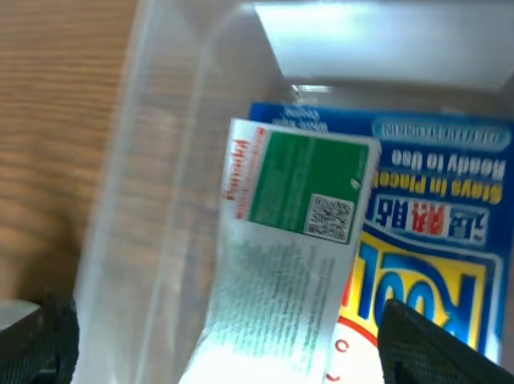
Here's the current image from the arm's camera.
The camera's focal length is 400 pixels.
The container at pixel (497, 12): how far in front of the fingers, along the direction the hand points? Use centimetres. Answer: 12.0 centimetres.
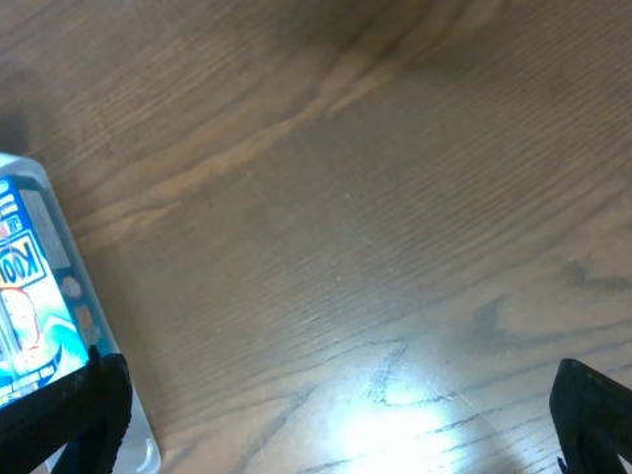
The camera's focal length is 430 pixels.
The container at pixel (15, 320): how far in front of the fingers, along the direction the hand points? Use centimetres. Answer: 20.7 centimetres.
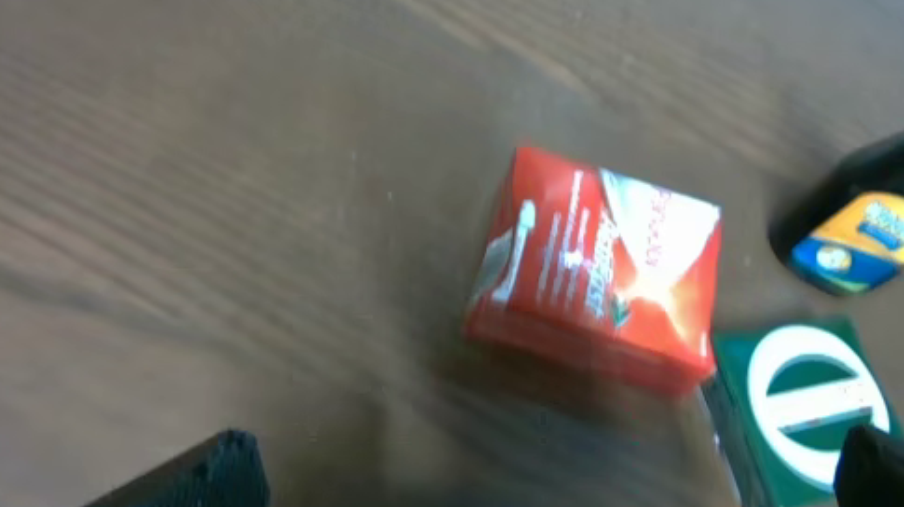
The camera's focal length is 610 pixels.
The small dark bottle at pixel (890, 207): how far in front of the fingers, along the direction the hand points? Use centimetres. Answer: 14.1 centimetres.
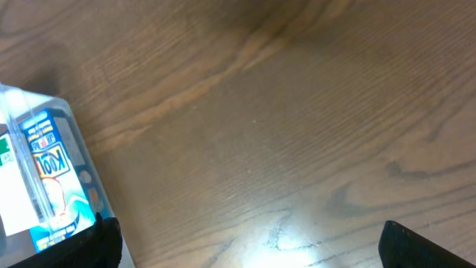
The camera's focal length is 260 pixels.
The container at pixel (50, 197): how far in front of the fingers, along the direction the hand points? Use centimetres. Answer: 20.7 centimetres.
